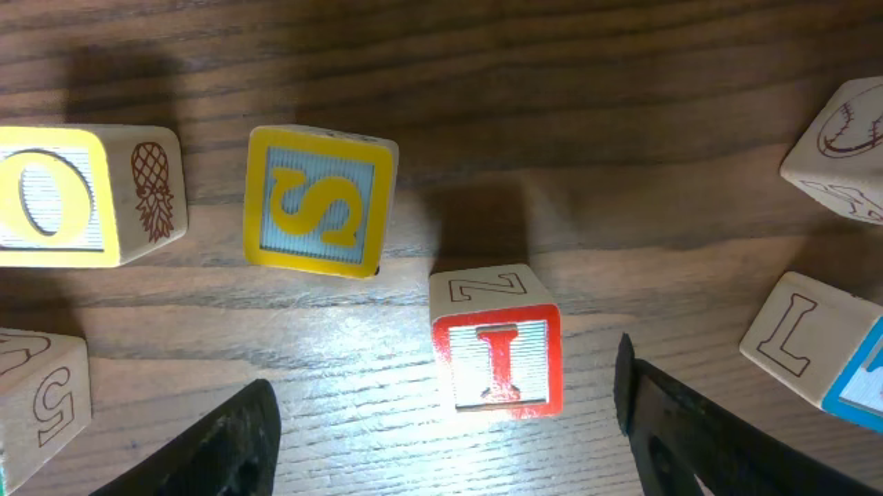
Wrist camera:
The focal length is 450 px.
More than 2cm wide: is that true of the cube located at 320,183?
(A) No
(B) Yes
Answer: (B)
How far off is the cube located at 320,183 from whoever took this picture?
(A) 9.5cm
(B) 4.4cm
(C) 20.5cm
Answer: (A)
How far off is the block located at 93,201 from whoever took this picture?
(A) 4.5cm
(B) 9.3cm
(C) 1.1cm
(D) 2.2cm
Answer: (B)
